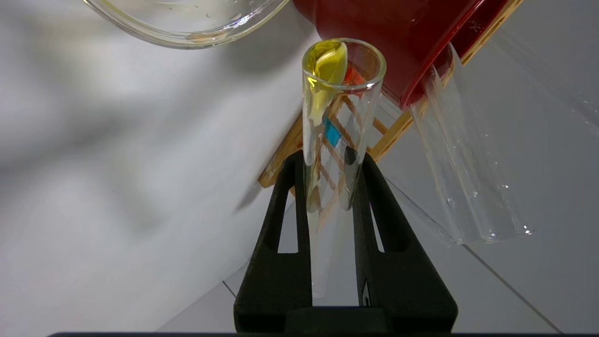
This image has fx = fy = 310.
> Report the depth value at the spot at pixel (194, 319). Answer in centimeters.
59.5
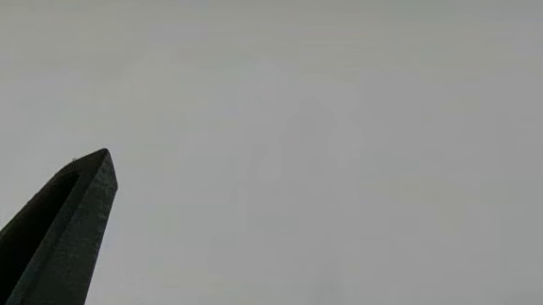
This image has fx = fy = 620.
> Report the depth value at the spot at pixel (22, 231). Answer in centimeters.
10.0
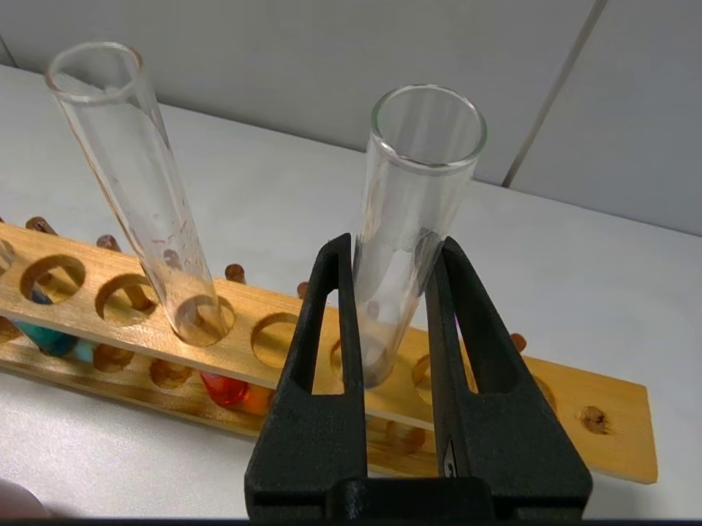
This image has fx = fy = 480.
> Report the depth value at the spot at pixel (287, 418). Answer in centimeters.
8.9
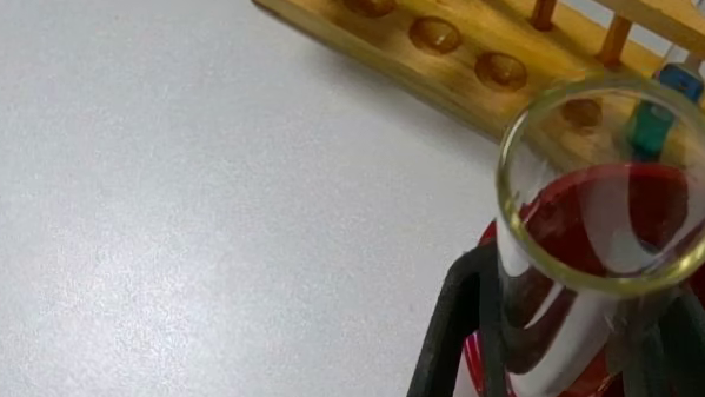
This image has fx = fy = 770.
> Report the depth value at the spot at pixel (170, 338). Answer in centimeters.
24.5
